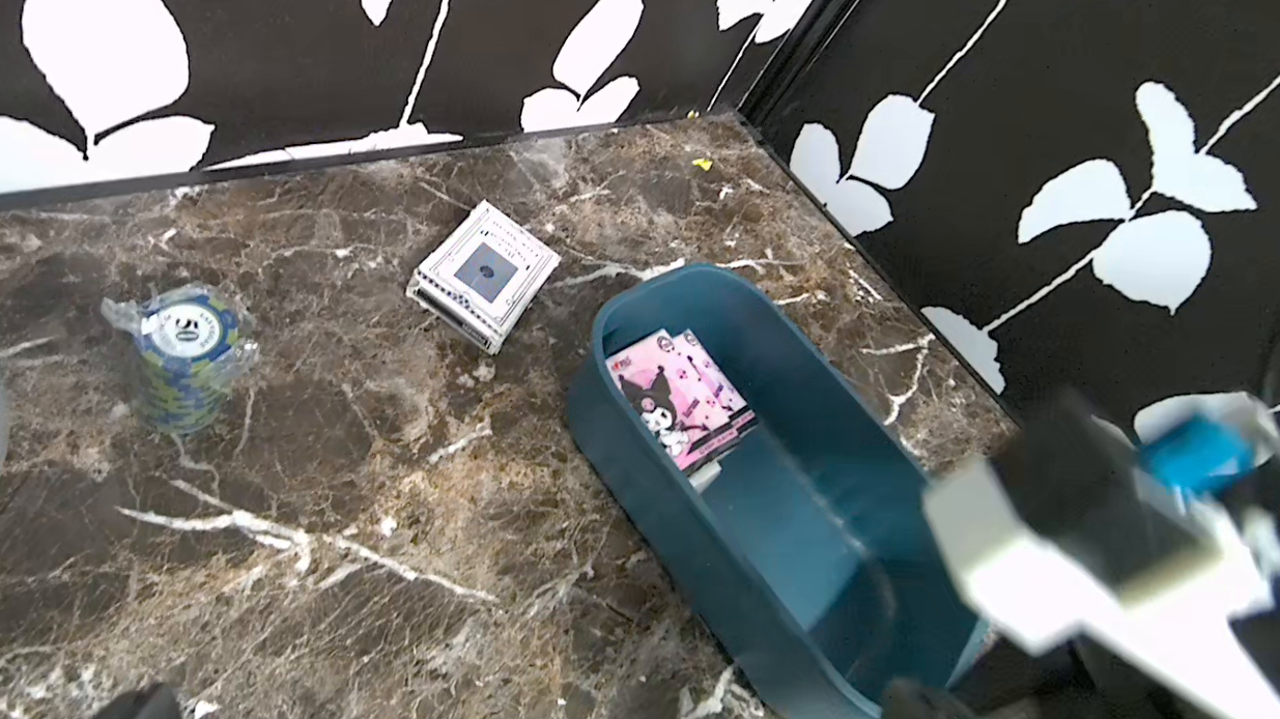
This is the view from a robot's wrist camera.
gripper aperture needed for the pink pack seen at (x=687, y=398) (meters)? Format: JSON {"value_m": 0.074}
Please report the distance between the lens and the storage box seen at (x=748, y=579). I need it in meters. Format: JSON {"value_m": 0.326}
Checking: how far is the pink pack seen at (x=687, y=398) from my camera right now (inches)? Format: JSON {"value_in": 15.1}
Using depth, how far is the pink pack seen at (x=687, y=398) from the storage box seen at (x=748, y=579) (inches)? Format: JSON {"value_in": 3.7}
